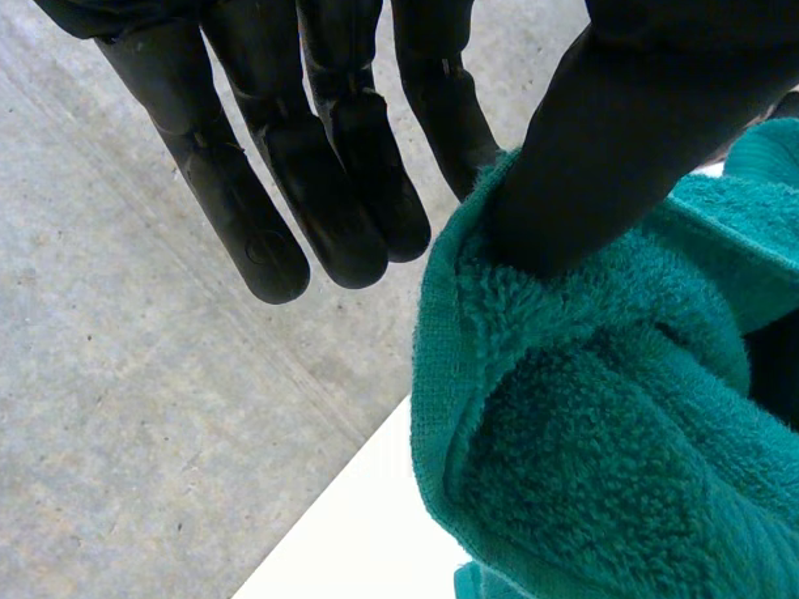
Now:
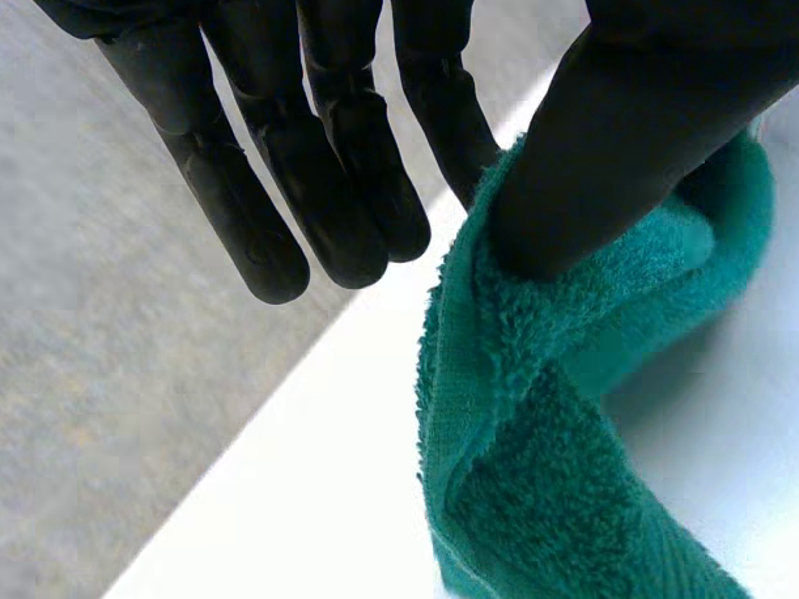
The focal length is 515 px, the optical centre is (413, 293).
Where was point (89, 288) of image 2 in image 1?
[94, 407]
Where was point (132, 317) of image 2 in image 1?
[136, 440]
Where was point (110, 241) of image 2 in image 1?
[123, 356]
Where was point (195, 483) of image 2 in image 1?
out of view
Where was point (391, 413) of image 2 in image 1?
[416, 579]
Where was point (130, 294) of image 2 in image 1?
[136, 415]
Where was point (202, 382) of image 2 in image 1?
[206, 518]
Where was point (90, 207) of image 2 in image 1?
[107, 320]
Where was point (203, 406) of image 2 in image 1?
[205, 547]
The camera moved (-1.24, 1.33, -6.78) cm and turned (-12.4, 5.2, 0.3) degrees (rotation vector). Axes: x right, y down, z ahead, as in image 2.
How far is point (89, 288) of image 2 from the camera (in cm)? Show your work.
In image 1: (94, 407)
Lens distortion: small
Corrected for the turn = (94, 407) rotated by (12.4, -5.2, -0.3) degrees = (35, 299)
Parallax in x = 35 - 89 = -54 px
Pixels from centre = 35 - 413 = -378 px
Depth = (focal length × move right - pixels from centre × move ahead) / parallax = (515 × (-1.24) - (-378) × (-6.78)) / (-54) = (-638.6 - 2562.84) / (-54) = -3201.44 / (-54) = 59.3 cm
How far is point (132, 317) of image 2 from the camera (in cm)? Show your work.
In image 1: (136, 440)
Lens distortion: small
Corrected for the turn = (136, 440) rotated by (12.4, -5.2, -0.3) degrees = (85, 331)
Parallax in x = 85 - 132 = -47 px
Pixels from centre = 85 - 413 = -328 px
Depth = (focal length × move right - pixels from centre × move ahead) / parallax = (515 × (-1.24) - (-328) × (-6.78)) / (-47) = (-638.6 - 2223.84) / (-47) = -2862.44 / (-47) = 60.9 cm
